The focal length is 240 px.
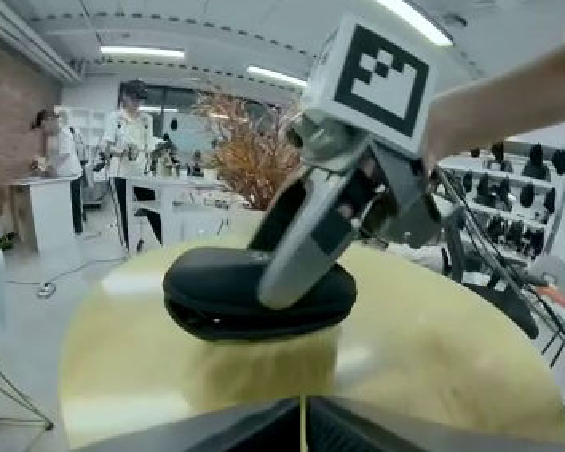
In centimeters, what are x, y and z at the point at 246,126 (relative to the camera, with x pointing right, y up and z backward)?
(-4.8, 13.4, -32.4)

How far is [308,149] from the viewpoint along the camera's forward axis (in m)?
0.18

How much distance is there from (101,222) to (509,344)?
4319 mm

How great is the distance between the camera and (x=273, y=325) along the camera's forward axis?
0.16 m

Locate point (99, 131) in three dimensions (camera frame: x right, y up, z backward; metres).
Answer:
(-3.249, 1.817, -3.813)

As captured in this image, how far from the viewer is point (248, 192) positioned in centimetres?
34.7

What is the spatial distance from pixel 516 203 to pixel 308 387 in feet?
9.84

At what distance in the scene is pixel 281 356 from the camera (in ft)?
0.58

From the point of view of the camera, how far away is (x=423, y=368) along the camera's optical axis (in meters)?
0.17

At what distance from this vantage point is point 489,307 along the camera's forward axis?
1.008 ft

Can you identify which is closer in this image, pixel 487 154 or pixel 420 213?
pixel 420 213

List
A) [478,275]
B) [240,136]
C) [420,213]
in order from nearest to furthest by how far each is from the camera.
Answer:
[420,213] → [240,136] → [478,275]

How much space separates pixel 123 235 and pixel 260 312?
223.3 centimetres

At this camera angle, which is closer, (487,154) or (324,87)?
(324,87)

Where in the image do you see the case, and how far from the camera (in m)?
(249, 294), 0.146 m

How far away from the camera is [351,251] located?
1.694 feet

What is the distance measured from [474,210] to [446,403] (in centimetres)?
301.3

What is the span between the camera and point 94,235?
8.859ft
